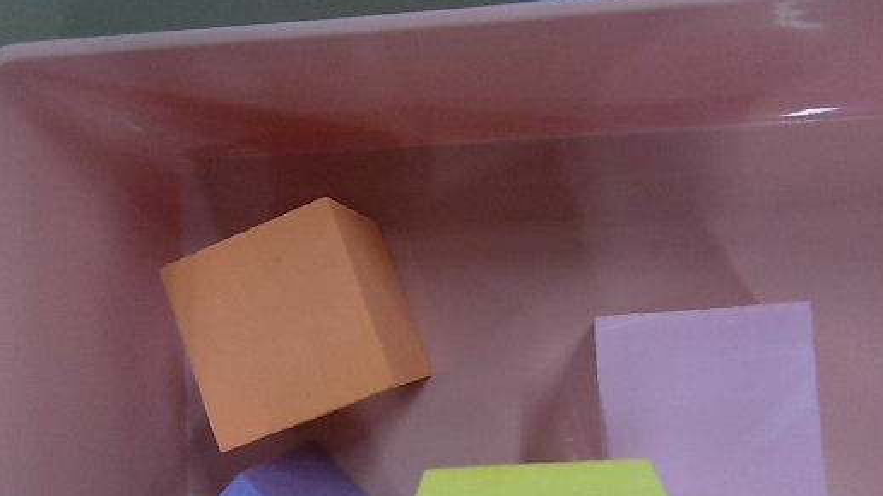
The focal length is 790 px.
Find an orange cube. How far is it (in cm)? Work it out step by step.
Pixel: (295, 318)
Opposite edges: (257, 226), (327, 412)
Size in the image = √((327 − 257)² + (412 − 226)²) = 199 px
Physical size ≈ 6.3 cm
Distance from the camera = focal length × physical size ÷ size in the image = 790 × 6.3 ÷ 199 = 25.0 cm
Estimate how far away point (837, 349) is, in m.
0.281
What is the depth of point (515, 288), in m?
0.298
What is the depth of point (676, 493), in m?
0.232
